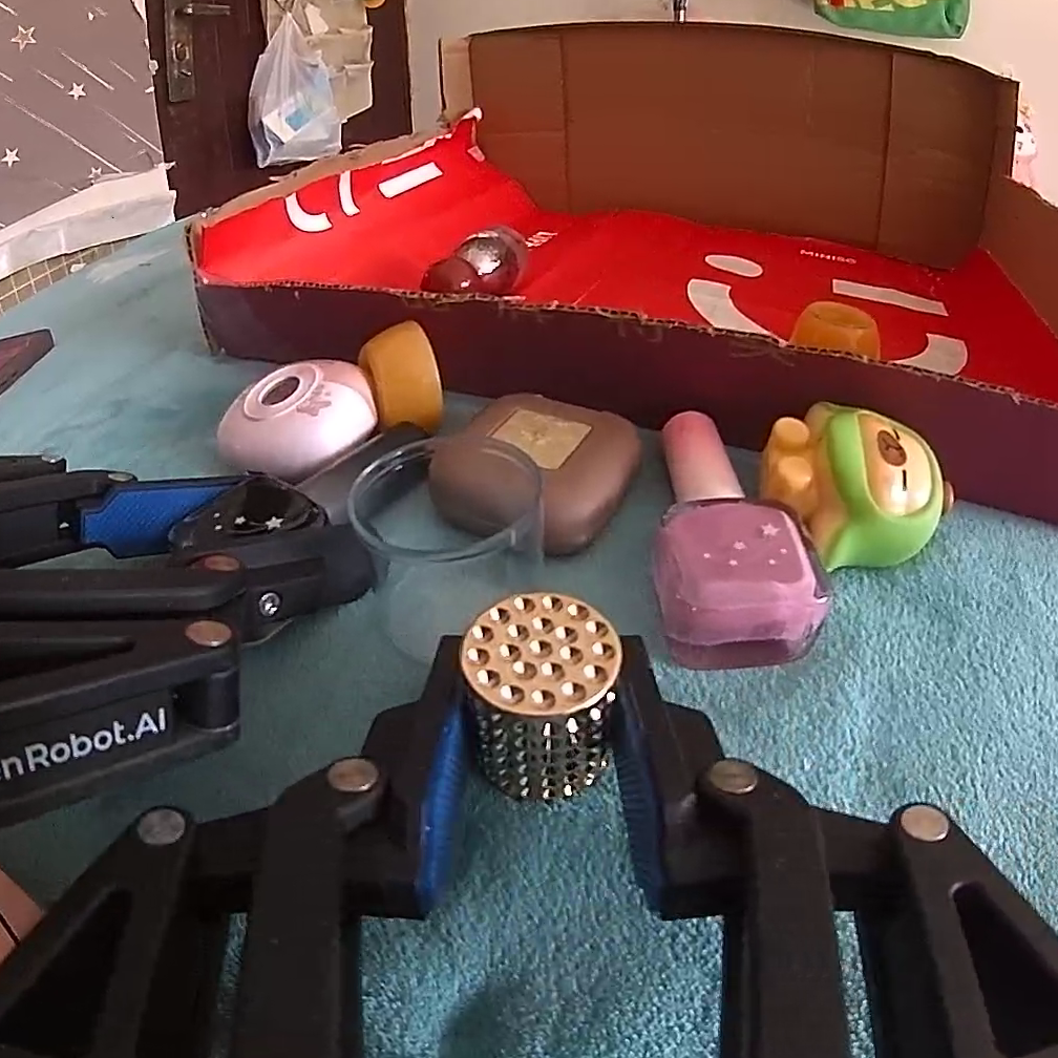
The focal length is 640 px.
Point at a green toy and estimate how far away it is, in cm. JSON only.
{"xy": [865, 486], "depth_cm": 13.3}
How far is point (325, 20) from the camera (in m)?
1.014
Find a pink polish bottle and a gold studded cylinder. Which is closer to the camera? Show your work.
Pink polish bottle: pixel (737, 580), depth ≈ 12.4 cm
Gold studded cylinder: pixel (538, 661), depth ≈ 9.9 cm
Depths: 9.9 < 12.4
Closer: gold studded cylinder
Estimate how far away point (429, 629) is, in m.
0.136
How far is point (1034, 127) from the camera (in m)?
0.884
